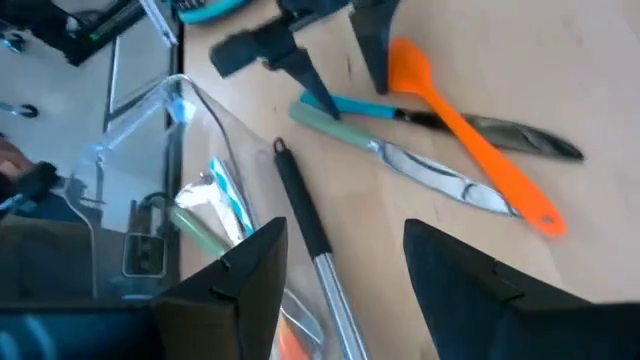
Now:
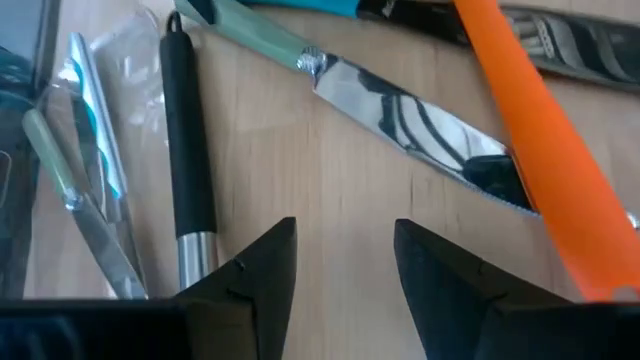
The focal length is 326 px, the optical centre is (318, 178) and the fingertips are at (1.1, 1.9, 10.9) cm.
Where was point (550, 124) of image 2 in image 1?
[508, 170]
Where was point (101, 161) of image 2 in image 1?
[241, 228]
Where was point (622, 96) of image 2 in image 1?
[543, 158]
